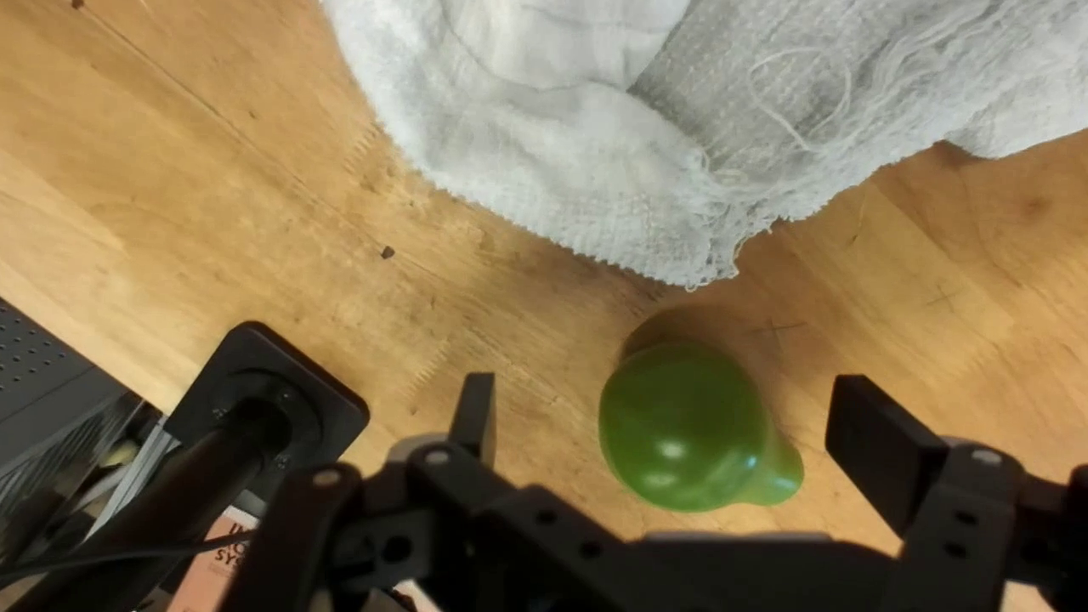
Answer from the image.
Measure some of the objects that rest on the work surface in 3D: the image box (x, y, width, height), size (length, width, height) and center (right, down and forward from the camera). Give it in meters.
1. green pear: [599, 343, 204, 169], [0.088, 0.049, 0.067], [0.066, 0.043, 0.238] m

